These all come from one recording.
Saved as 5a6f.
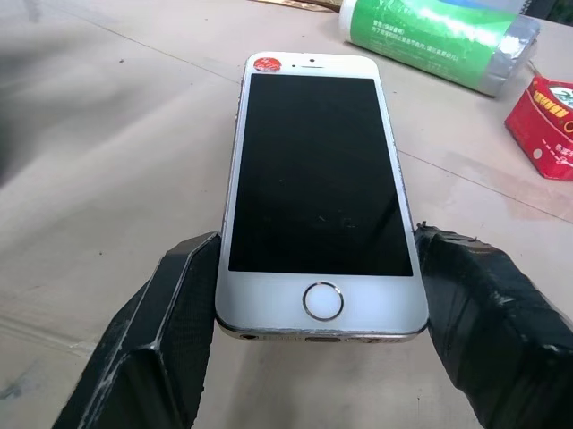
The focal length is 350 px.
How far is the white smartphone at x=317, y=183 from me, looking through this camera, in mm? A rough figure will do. 112
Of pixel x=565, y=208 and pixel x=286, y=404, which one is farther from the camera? pixel x=565, y=208
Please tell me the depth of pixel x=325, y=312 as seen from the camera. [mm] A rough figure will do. 87
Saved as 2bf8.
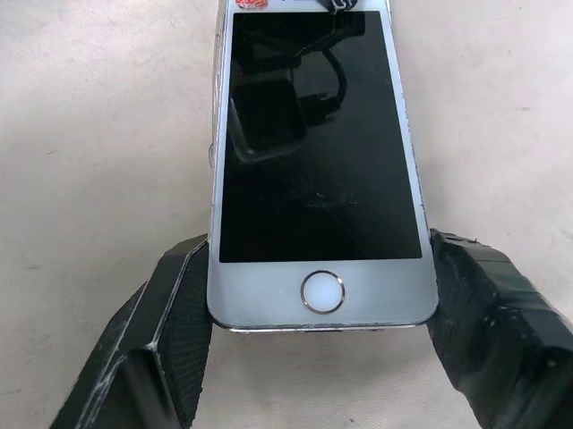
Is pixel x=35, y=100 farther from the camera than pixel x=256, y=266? Yes.
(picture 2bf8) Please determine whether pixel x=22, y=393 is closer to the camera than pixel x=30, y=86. Yes.
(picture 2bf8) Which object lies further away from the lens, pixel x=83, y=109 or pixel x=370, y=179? pixel x=83, y=109
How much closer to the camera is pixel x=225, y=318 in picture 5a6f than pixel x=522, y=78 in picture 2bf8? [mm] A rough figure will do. 37
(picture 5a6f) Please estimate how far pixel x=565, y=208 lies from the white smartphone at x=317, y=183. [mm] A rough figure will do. 151
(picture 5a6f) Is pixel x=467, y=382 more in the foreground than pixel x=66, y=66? Yes.
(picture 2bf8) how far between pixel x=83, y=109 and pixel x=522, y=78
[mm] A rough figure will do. 151
